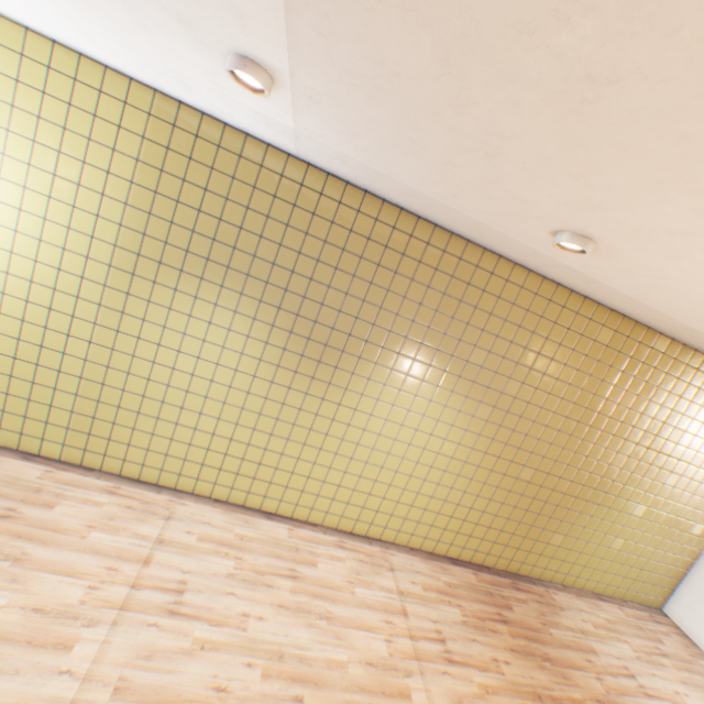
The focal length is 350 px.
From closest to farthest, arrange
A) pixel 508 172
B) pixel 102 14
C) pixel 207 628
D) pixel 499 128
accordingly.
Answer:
pixel 499 128 < pixel 508 172 < pixel 102 14 < pixel 207 628

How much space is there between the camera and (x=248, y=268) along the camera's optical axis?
13.4 feet

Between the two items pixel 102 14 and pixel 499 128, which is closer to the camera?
pixel 499 128

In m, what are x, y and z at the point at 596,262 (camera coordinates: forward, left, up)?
(3.17, -2.21, 0.81)

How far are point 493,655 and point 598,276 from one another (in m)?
4.51

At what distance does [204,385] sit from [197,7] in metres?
3.53

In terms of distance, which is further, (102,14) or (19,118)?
(19,118)

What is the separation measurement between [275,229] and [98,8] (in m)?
2.07

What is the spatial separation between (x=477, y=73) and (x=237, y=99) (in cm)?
225

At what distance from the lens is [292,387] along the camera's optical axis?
14.9 ft

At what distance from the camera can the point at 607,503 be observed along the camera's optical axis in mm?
5758

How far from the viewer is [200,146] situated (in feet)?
12.2

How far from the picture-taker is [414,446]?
4996 mm

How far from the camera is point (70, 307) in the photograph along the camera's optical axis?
3949 mm

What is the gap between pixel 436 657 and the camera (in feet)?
12.8

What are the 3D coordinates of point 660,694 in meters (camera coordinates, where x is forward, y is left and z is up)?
(4.66, -4.08, -4.53)

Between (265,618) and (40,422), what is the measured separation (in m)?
3.48

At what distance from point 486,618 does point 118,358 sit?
18.9ft

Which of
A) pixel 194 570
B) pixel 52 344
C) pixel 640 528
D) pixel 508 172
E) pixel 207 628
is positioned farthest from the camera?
pixel 640 528

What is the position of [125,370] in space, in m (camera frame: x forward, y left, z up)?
(4.20, 2.70, -0.22)

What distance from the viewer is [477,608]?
15.8ft

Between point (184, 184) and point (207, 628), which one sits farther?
point (184, 184)

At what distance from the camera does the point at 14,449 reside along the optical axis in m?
4.27
